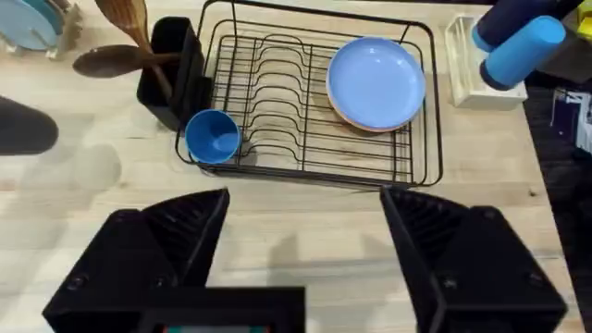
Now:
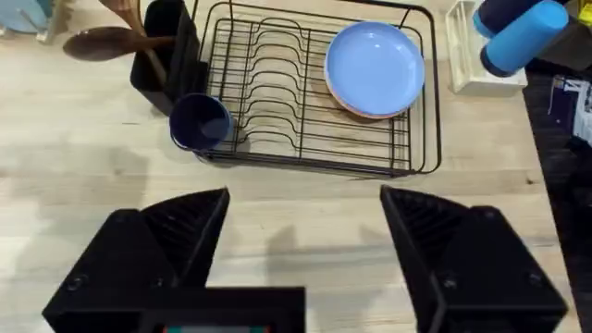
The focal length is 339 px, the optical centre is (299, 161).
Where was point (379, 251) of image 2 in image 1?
[382, 264]
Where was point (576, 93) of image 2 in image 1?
[578, 105]
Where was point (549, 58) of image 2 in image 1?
[550, 71]
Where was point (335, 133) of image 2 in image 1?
[337, 146]
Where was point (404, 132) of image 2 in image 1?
[406, 145]
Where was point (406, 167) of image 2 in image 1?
[408, 180]
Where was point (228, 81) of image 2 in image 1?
[231, 96]
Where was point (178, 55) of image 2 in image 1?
[183, 71]
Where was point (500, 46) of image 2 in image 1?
[499, 61]
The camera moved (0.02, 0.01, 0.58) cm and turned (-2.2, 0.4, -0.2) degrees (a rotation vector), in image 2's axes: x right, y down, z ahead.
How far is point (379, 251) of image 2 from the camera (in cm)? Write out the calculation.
Match in image 1: (382, 264)
Lens distortion: small
With the camera's turn undone = (382, 264) rotated by (2.2, -0.4, 0.2) degrees = (378, 250)
Shift in x = 378 - 379 = -1 px, too small to triangulate
Depth by eye ≈ 55.5 cm
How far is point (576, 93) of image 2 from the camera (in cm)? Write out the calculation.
Match in image 1: (578, 105)
Lens distortion: small
With the camera's turn undone = (578, 105) rotated by (2.2, -0.4, 0.2) degrees = (576, 93)
Shift in x = 576 - 576 = 0 px, too small to triangulate
Depth by eye ≈ 169.3 cm
